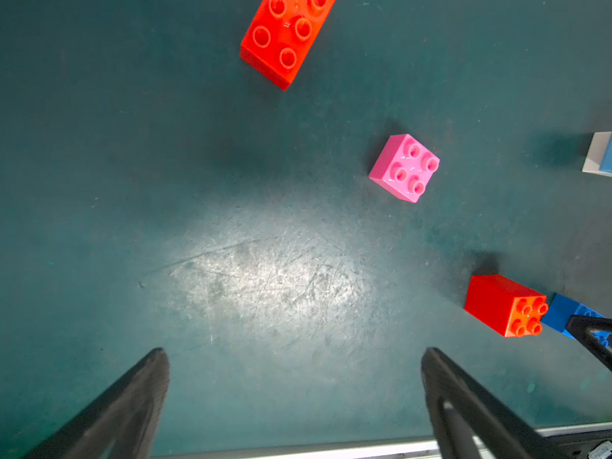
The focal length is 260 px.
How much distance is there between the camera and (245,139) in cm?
15.5

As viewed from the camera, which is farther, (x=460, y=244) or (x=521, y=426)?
(x=460, y=244)

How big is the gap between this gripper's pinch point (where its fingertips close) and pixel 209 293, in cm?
9.7

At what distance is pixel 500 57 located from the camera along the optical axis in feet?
0.613

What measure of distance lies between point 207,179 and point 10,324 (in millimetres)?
140

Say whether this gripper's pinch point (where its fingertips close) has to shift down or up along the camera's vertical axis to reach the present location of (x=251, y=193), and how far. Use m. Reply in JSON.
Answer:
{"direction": "up", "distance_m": 0.070}

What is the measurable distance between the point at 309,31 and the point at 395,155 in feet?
0.272

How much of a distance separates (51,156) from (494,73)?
286 millimetres

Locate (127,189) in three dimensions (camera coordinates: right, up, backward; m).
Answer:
(-0.104, 0.022, -0.144)

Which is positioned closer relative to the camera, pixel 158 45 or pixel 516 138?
pixel 158 45

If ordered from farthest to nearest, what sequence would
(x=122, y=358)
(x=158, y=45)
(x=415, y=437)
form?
(x=415, y=437) → (x=122, y=358) → (x=158, y=45)

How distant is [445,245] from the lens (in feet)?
0.697

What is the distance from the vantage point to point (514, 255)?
234 mm

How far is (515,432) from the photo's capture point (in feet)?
0.209

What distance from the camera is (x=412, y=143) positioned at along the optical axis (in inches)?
6.33

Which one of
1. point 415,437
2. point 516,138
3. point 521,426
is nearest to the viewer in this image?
point 521,426

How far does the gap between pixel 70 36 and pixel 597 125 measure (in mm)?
377

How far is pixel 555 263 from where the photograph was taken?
9.84 inches

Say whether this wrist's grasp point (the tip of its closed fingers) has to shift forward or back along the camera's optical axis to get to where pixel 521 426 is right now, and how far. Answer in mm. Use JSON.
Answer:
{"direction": "back", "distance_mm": 32}

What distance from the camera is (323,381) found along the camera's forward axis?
212 millimetres

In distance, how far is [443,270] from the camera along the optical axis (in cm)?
21.8

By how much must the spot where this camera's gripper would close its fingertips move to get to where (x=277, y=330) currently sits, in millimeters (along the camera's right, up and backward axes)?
(-17, -21, -95)

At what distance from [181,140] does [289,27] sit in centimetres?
8.3

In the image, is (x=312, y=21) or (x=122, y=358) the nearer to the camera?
(x=312, y=21)

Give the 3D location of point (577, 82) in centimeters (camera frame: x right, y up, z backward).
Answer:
(21.2, 10.8, -20.9)

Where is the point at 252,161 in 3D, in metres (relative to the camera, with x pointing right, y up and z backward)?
(-0.034, 0.040, -0.159)
